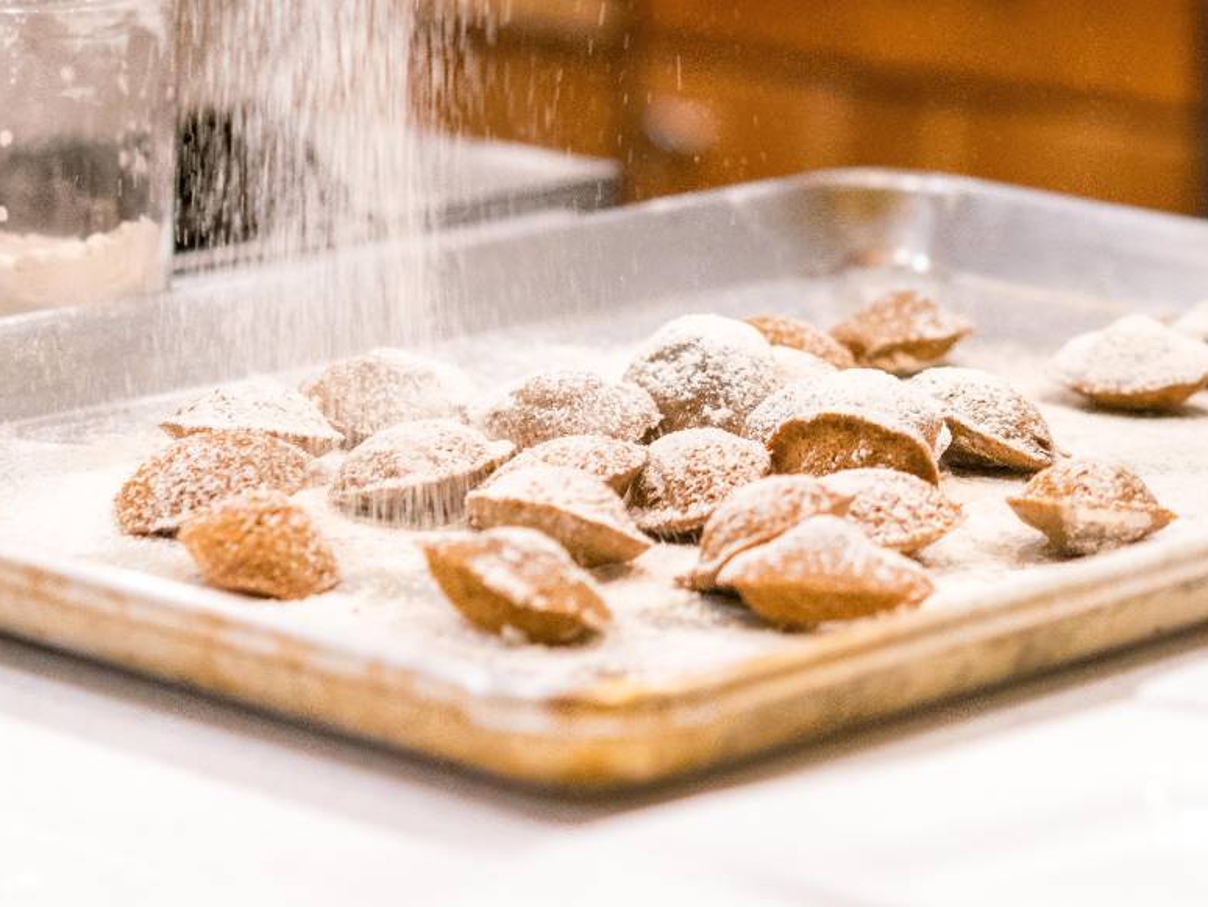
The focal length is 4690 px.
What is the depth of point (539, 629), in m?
1.00
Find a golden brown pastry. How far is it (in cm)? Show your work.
Pixel: (823, 576)
Opposite edges: (720, 576), (926, 576)
Size in pixels = 926 - 720 = 206 px
Physical size ≈ 4.5 cm
Distance = focal length · physical size / size in pixels = 4690 · 4.5 / 206 = 102.5 cm
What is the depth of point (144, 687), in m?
1.02
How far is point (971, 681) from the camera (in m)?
1.00
